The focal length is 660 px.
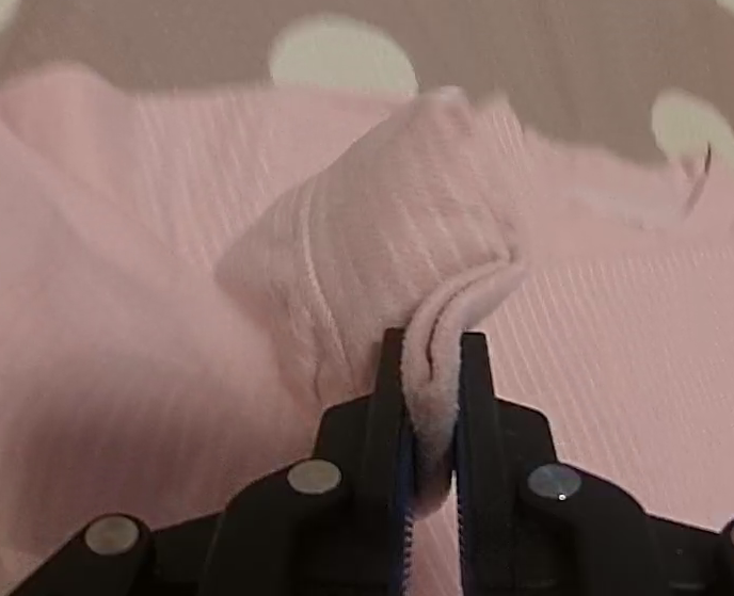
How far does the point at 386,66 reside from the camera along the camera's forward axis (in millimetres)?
292

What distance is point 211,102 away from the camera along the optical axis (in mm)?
252

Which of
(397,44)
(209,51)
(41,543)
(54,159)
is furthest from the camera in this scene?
(397,44)

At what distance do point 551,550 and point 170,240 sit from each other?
0.176 m

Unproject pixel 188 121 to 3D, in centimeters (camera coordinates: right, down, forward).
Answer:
(-7.2, -6.8, 24.6)

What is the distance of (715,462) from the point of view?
0.756ft

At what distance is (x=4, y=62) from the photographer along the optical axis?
0.771 ft

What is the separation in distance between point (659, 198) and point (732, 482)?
14.2 centimetres

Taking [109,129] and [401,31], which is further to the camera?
[401,31]

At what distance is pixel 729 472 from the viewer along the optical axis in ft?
0.751

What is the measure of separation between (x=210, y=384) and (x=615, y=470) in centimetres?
14.2

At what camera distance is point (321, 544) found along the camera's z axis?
0.075m

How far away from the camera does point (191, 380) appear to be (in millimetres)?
186

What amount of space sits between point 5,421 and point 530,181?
0.224 metres

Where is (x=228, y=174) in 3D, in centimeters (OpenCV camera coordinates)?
(-5.2, -4.4, 23.6)

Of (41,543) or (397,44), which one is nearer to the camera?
(41,543)

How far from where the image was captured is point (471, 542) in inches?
2.93
